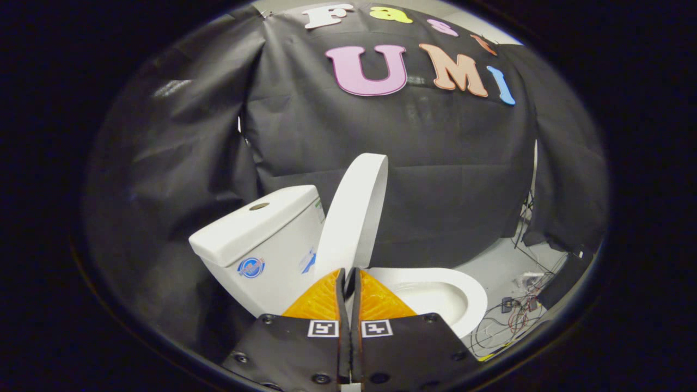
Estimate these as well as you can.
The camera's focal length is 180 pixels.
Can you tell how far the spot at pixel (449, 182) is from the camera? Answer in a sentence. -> I'd estimate 63.6 cm.
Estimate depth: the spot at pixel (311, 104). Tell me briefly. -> Approximately 54.2 cm.
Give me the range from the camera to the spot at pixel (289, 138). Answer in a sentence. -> It's 57.5 cm away.
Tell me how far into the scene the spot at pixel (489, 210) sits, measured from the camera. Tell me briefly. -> Close to 69.3 cm.
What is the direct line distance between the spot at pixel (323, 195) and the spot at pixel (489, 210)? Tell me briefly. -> Just about 79.4 cm.
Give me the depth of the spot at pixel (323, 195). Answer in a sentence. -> It's 66.2 cm away.
